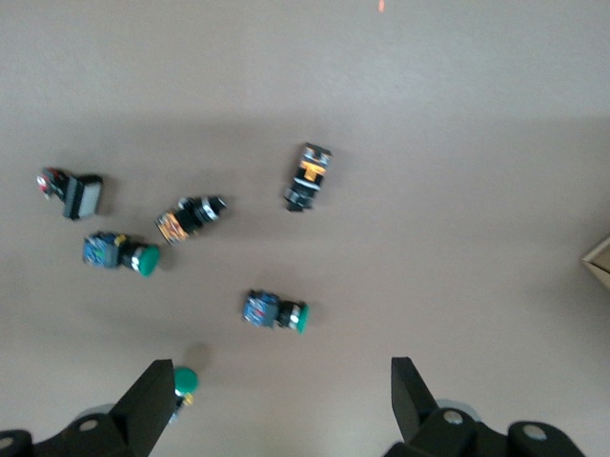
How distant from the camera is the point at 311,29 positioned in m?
0.377

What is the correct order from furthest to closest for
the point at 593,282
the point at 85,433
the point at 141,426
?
the point at 593,282, the point at 141,426, the point at 85,433

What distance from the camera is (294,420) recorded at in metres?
0.545

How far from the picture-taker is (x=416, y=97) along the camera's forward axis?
1.305ft

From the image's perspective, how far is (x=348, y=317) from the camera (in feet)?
1.599

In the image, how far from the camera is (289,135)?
1.350ft

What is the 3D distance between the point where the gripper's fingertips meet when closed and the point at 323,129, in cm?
30.1

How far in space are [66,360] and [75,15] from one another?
0.438 meters

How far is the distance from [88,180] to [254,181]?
186 millimetres

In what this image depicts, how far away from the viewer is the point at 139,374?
520 millimetres

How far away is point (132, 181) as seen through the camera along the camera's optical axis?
0.429 m

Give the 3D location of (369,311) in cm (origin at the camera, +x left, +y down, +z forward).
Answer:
(-8.1, 10.7, 48.4)

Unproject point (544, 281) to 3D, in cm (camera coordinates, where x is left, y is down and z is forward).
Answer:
(-30.4, 6.6, 46.8)

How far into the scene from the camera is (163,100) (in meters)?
0.400

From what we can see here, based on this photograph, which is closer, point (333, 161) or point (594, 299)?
point (333, 161)

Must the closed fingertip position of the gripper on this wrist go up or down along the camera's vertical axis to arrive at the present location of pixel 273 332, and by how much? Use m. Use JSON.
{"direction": "down", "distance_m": 0.078}

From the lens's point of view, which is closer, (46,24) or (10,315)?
(46,24)

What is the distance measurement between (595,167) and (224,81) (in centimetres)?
43.0

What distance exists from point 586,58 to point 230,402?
24.08 inches

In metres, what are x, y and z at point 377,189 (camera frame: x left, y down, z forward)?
(-0.082, -0.047, 0.431)

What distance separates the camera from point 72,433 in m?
0.099

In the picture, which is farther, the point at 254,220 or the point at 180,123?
the point at 254,220

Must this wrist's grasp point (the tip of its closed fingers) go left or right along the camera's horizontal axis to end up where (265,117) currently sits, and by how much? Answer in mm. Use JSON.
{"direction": "left", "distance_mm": 35}

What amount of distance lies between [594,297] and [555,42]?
0.321 meters

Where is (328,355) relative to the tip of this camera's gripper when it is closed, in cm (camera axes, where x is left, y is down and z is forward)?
(-4.0, 11.3, 34.3)

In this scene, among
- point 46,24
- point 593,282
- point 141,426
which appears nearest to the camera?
point 141,426

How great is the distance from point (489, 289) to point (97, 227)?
49.8 cm
